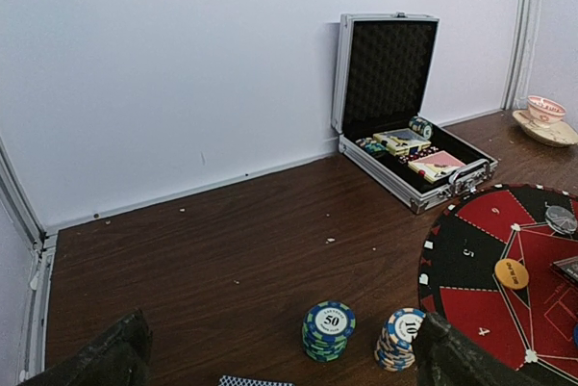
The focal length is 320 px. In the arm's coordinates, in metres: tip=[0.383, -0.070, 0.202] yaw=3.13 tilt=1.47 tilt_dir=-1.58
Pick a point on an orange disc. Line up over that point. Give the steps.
Orange disc: pixel (511, 271)
Where the gripper would land: below the image
Error right in the image ≈ 0.268 m
Error up in the image ≈ 0.153 m
Image right, in the arm's axes = (cos(yaw), sin(yaw)) = (cos(3.13), sin(3.13)) = (-1.000, 0.012)
Image up, in the arm's axes = (-sin(yaw), cos(yaw)) = (-0.012, -1.000)
Move = error right × image right + error up × image up = 0.268 × (-1.000, 0.012) + 0.153 × (-0.012, -1.000) = (-0.270, -0.150) m
New position = tip + move = (0.383, -0.070) + (-0.270, -0.150) = (0.113, -0.220) m
Length of the move = √((-0.270)² + (-0.150)²) = 0.309 m
Already lined up (within 0.02 m)? 0.309 ≥ 0.02, so no
